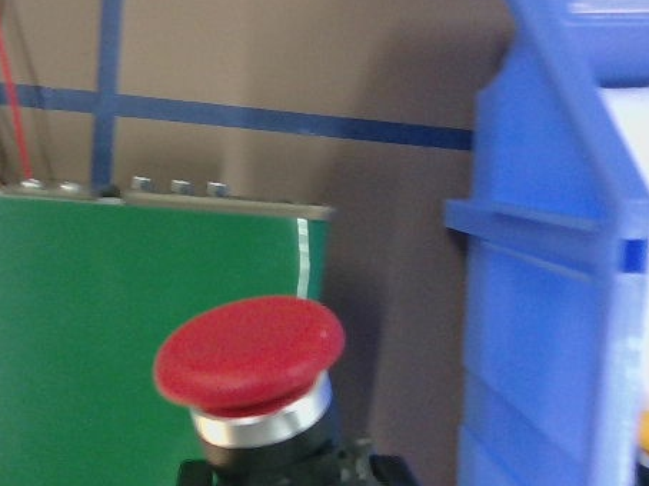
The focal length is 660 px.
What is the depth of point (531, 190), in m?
0.27
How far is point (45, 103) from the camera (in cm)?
30.3
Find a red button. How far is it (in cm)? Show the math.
Position in the image: (248, 358)
Edge pixels: (155, 381), (343, 334)
Span in the image = sqrt((343 - 155)^2 + (381 - 334)^2) = 194 px
True span: about 4.3 cm
Distance from the camera = focal length * true span / span in the image = 660 * 4.3 / 194 = 14.6 cm
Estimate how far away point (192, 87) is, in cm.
30.7
